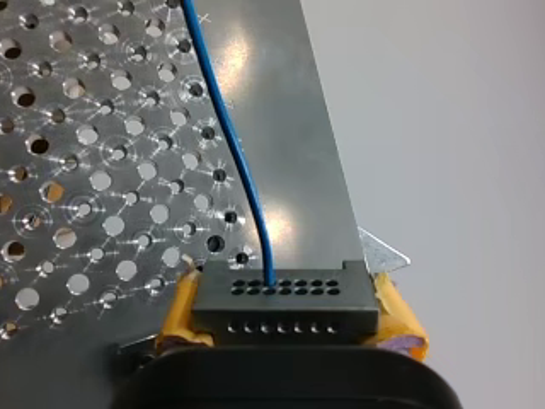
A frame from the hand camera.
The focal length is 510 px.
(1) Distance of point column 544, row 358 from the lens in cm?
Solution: ~33.1 centimeters
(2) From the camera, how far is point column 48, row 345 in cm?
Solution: ~21.0 centimeters
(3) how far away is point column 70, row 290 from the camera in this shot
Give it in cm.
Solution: ~21.4 centimeters
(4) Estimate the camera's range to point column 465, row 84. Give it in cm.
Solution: ~31.4 centimeters
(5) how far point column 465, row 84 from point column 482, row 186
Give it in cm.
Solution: ~6.3 centimeters
